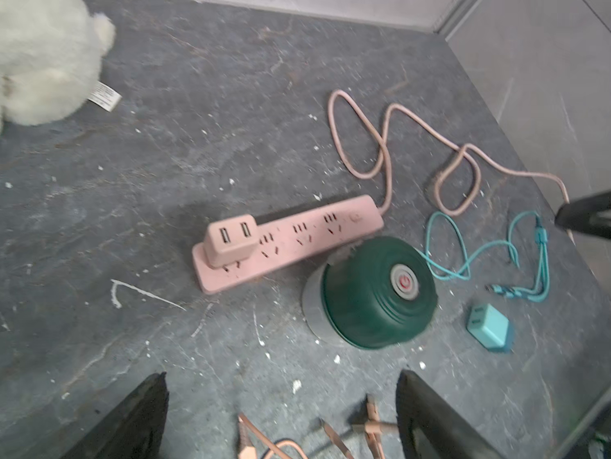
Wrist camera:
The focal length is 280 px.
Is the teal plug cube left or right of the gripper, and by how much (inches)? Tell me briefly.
Something like 10.2 inches right.
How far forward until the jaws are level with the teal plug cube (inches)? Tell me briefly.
7.8 inches or so.
